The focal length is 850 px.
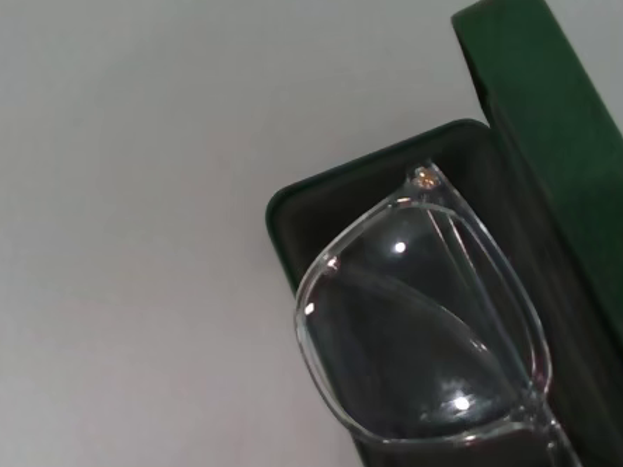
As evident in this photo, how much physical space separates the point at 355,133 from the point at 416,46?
34mm

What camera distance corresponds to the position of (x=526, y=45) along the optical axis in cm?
15.3

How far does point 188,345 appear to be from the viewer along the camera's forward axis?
23.6cm

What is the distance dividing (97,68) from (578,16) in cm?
14.3

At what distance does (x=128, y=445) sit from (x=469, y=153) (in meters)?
0.12

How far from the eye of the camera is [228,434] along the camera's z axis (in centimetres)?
22.8

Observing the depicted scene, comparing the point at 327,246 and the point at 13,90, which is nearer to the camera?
the point at 327,246

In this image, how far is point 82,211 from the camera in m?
0.25

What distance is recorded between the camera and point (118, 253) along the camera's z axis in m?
0.24

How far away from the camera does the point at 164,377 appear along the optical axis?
23.3 centimetres

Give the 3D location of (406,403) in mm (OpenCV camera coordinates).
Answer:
(22, 39, 192)

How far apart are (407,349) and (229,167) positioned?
8.7 cm

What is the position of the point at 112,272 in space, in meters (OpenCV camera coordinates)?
(-0.057, 0.011, 0.243)

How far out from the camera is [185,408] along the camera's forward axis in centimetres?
23.0

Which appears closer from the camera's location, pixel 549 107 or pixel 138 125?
pixel 549 107

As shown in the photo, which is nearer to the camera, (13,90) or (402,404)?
(402,404)

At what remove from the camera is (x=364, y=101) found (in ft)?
0.84
